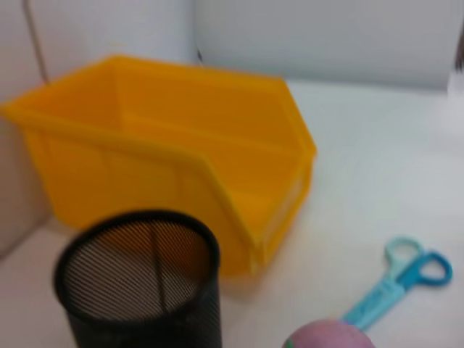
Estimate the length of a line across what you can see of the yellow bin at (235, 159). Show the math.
True span ≈ 24.1 cm
Edge pixels: (27, 144), (309, 185)
Apparent span = sqrt((309 - 27)^2 + (185 - 144)^2) = 285 px
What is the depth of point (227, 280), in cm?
35.4
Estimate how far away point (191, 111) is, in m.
0.427
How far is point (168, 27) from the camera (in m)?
0.646
